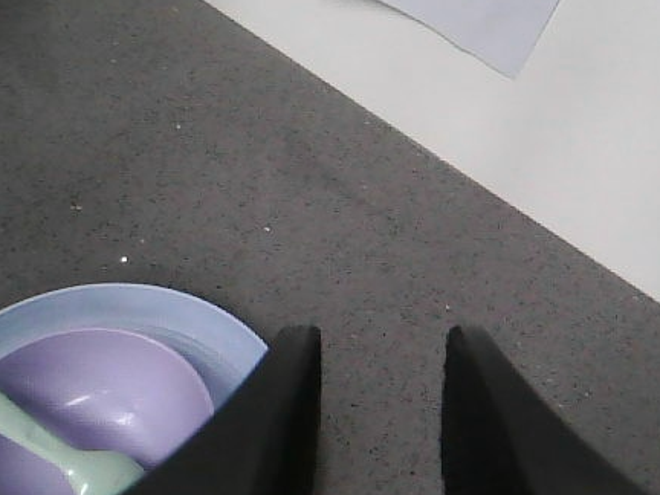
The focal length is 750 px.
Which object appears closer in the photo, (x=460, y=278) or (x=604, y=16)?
(x=604, y=16)

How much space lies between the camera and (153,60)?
699 mm

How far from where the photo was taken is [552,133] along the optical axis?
0.61m

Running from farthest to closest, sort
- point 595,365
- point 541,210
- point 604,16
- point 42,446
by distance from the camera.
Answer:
point 541,210 → point 595,365 → point 604,16 → point 42,446

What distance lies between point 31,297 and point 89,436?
96mm

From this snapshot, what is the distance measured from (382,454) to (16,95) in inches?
16.18

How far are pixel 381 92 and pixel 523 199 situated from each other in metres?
0.17

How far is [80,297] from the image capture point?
0.49m

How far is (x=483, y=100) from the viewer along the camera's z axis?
630mm

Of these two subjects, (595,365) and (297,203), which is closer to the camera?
(595,365)

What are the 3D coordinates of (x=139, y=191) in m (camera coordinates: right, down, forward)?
(-0.144, -0.043, 0.590)

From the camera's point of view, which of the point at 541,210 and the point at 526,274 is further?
the point at 541,210

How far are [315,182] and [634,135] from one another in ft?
0.85

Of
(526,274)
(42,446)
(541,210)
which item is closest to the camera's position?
(42,446)

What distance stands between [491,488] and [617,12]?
1.680 ft

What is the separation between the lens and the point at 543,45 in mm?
570

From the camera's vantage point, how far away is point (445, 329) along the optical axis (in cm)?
56.0

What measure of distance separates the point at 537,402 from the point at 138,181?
538mm

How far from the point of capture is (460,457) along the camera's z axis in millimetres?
106

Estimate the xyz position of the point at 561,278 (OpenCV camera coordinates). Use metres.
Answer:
(0.192, 0.027, 0.617)

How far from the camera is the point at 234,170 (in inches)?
24.63

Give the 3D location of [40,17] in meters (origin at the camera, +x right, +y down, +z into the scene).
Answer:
(-0.263, -0.211, 0.705)

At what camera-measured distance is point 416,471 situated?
1.583 feet
